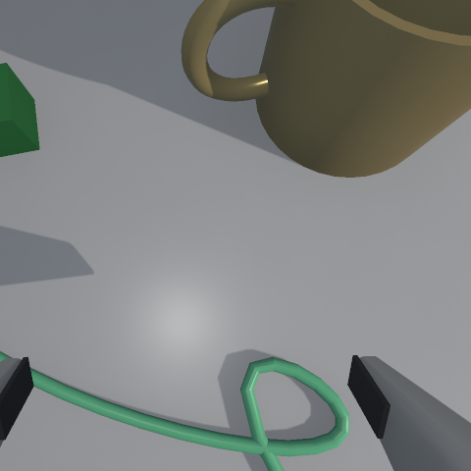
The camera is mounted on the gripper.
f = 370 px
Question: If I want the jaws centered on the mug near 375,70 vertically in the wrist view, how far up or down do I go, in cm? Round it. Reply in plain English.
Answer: Estimate: 8 centimetres up.

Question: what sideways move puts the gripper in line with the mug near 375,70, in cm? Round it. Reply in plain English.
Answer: Maybe 5 centimetres right.

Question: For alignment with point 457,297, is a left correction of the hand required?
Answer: no

